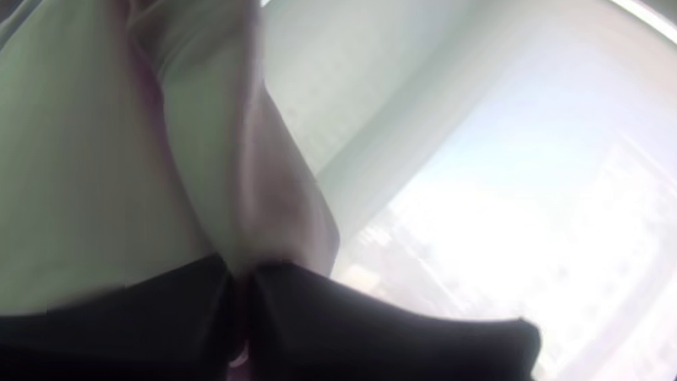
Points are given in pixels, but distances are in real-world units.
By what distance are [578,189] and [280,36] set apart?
796 millimetres

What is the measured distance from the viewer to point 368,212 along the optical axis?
2.659 ft

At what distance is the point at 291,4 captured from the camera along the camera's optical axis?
1.05 meters

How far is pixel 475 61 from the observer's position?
0.80 metres

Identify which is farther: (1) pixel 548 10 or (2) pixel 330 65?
(2) pixel 330 65

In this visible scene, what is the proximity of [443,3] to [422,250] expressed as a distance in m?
0.54

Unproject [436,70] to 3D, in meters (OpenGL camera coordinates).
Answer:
(0.209, 0.241, -0.836)

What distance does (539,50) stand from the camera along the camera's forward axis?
0.75 meters

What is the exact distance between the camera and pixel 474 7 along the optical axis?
2.734 feet

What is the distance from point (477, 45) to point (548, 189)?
0.33m

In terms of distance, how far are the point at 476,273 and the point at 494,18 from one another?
519mm

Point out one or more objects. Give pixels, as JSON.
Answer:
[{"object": "shirt", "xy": [23, 164]}]

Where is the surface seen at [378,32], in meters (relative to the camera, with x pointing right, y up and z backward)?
(0.102, 0.356, -0.917)

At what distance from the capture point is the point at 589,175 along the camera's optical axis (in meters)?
0.66

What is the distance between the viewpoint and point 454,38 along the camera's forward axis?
83.8 centimetres

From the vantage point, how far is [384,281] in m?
0.76

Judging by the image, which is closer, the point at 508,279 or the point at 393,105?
the point at 508,279
